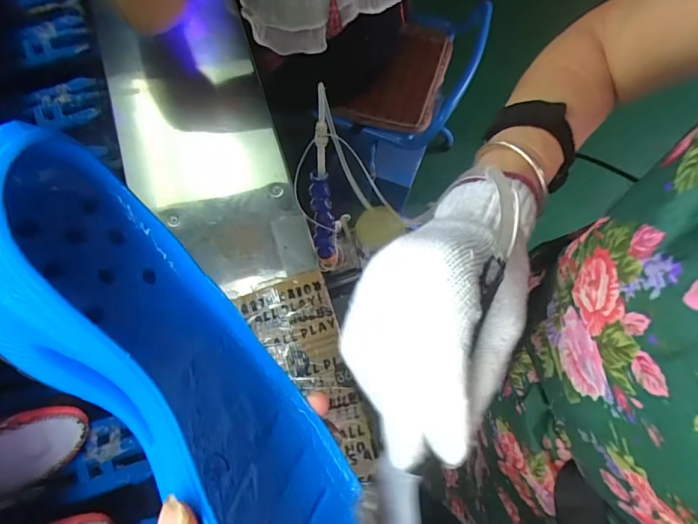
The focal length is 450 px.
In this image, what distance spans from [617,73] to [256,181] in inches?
40.67

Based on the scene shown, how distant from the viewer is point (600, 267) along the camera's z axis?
203 millimetres

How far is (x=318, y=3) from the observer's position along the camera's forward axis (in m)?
0.745

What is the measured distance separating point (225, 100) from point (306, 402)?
702mm

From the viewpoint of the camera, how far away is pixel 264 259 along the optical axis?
0.641m

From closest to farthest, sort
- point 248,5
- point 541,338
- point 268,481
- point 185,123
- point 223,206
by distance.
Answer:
1. point 268,481
2. point 541,338
3. point 223,206
4. point 248,5
5. point 185,123

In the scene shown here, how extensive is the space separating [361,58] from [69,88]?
1.730ft

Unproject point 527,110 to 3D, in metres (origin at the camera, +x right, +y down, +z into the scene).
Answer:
(0.125, -0.106, 0.317)

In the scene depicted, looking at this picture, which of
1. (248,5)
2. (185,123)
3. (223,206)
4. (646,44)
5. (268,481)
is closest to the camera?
(268,481)

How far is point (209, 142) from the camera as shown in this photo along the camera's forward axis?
3.622 feet

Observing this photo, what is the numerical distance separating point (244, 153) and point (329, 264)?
62.8cm

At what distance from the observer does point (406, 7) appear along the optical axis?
914mm

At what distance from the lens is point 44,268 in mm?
177

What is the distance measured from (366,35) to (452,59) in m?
0.365

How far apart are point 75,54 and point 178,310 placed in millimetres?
820

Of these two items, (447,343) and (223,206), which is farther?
(223,206)

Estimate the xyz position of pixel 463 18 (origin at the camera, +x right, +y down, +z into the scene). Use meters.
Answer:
(0.282, -0.600, 1.113)

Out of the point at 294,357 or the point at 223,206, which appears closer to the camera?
the point at 294,357

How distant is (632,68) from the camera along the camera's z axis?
1.038ft

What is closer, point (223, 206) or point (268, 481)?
point (268, 481)

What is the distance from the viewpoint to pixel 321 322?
60.6 cm

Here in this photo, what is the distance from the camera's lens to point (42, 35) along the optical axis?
0.798 m

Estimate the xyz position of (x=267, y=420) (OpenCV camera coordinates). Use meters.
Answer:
(-0.043, 0.083, 0.238)
